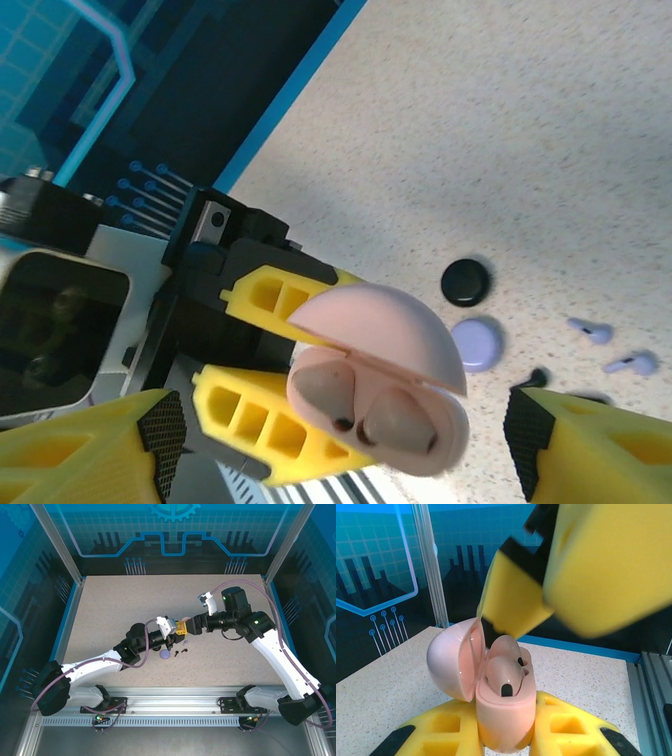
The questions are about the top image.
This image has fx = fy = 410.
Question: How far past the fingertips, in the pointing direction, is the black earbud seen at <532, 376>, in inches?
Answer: 7.8in

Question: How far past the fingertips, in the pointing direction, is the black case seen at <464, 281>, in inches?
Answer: 10.9in

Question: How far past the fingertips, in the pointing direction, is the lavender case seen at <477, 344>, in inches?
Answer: 9.0in

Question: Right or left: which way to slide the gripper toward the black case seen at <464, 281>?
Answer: right

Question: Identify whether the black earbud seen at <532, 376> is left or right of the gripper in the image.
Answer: right

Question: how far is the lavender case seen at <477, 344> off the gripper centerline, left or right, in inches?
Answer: 4.9in right

